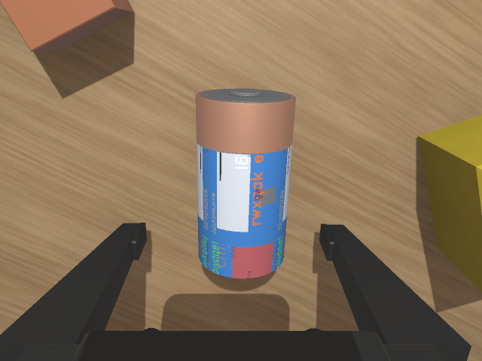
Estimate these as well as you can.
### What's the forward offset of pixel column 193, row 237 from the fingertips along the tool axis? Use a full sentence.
Only counting the approach direction, pixel column 193, row 237 is forward of the fingertip plane by 11 mm.

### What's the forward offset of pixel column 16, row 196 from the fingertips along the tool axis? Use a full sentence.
Only counting the approach direction, pixel column 16, row 196 is forward of the fingertip plane by 10 mm.

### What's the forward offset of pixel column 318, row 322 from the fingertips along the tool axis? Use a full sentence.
Only counting the approach direction, pixel column 318, row 322 is forward of the fingertip plane by 10 mm.

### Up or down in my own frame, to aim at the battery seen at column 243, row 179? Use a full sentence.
To face the battery seen at column 243, row 179 head-on, the arm should shift in its camera frame up.

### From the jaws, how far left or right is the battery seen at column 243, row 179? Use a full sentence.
Centering the tool tip on the battery seen at column 243, row 179 calls for a sideways translation of 3 mm to the right.

